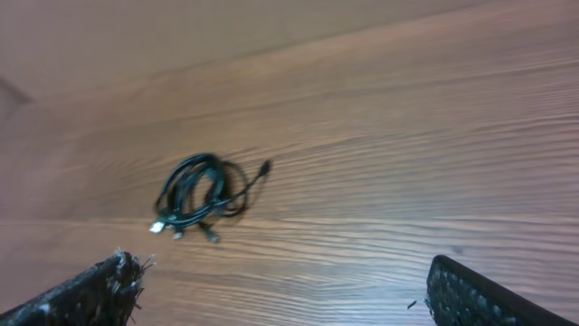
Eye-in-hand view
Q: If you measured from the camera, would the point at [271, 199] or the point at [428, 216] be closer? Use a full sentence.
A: Between the point at [428, 216] and the point at [271, 199], the nearer to the camera turns out to be the point at [428, 216].
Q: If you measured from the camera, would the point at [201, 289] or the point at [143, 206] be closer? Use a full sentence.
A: Between the point at [143, 206] and the point at [201, 289], the nearer to the camera turns out to be the point at [201, 289].
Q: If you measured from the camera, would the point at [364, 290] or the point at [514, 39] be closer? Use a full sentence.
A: Between the point at [514, 39] and the point at [364, 290], the nearer to the camera turns out to be the point at [364, 290].
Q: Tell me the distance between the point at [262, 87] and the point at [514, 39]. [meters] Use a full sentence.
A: A string stretched from the point at [262, 87] to the point at [514, 39] would measure 0.394 m.
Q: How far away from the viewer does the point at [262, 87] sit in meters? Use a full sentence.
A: The range from the camera to the point at [262, 87] is 0.541 m.
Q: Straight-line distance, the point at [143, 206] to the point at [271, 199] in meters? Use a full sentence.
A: distance from the point at [143, 206] to the point at [271, 199] is roughly 0.220 m
